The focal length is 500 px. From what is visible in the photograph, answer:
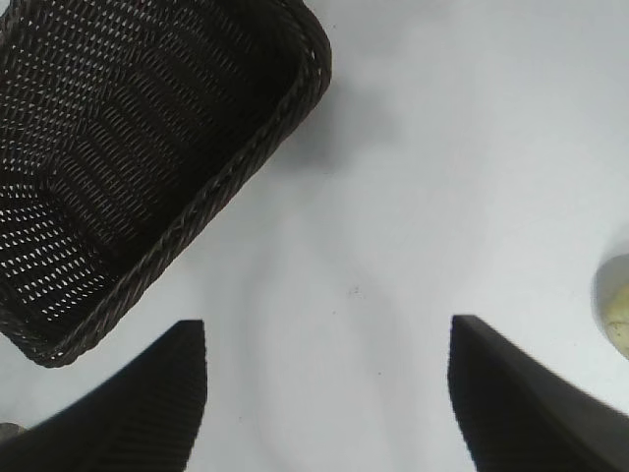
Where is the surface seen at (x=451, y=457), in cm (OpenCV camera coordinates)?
(9.0, 15.7, 34.2)

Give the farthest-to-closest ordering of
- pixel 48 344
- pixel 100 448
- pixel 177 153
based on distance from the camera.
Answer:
pixel 177 153 → pixel 48 344 → pixel 100 448

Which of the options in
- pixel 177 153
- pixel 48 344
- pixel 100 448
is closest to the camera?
pixel 100 448

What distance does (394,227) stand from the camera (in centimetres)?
35.3

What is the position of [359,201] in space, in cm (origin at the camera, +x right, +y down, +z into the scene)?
(3.0, -1.7, 36.0)

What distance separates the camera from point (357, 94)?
1.184 ft

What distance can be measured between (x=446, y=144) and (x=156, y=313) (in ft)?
0.84

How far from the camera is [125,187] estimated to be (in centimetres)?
39.1

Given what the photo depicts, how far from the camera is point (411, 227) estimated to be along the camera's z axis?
35.0 cm

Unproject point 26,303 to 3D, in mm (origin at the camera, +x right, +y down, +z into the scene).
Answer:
(-194, 52, 339)

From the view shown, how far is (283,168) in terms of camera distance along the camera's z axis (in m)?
0.38

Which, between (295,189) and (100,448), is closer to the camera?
(100,448)

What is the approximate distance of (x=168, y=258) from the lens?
294 mm

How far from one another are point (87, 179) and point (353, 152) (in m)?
0.20

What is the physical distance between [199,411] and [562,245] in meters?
0.28

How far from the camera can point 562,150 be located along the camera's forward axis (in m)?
0.33

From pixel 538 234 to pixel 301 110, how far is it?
0.18 m

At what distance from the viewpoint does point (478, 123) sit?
1.114 ft

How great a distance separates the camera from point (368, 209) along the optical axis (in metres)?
0.36

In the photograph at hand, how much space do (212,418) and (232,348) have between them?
0.185 ft

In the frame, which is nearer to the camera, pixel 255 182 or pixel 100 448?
pixel 100 448

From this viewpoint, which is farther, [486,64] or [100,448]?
[486,64]

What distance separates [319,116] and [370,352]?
17.4cm
